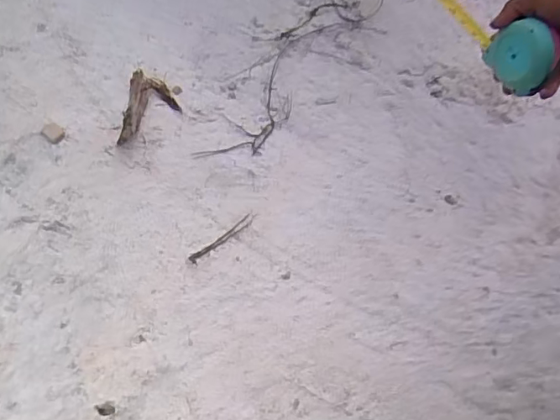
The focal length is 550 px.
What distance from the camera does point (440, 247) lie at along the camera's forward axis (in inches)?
28.27

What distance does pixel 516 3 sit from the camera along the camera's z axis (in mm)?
626

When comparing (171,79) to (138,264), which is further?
(171,79)

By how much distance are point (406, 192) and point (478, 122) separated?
0.171 m

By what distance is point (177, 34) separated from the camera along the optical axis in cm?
89.0

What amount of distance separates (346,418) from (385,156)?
1.200 ft

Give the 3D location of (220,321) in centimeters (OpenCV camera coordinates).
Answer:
(-7.3, 13.6, 66.6)

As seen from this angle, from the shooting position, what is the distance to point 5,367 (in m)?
0.638

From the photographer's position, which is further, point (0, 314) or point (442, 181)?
point (442, 181)

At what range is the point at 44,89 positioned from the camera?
847mm

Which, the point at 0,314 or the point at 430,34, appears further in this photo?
the point at 430,34

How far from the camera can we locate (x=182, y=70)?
864mm

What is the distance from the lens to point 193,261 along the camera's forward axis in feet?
2.305

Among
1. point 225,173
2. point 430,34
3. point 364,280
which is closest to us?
point 364,280

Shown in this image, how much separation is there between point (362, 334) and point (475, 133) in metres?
0.352

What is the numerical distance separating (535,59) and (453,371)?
0.364 m

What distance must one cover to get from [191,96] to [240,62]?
0.101 m

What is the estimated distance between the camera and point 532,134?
0.813m

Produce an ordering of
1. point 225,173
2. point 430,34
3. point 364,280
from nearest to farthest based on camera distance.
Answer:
point 364,280 → point 225,173 → point 430,34

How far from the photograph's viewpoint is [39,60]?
0.877m

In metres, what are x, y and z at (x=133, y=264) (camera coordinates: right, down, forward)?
(-0.191, 0.070, 0.701)

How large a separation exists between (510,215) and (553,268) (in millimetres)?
85

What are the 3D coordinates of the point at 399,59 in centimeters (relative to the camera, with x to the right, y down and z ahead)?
(18.7, -23.8, 86.9)
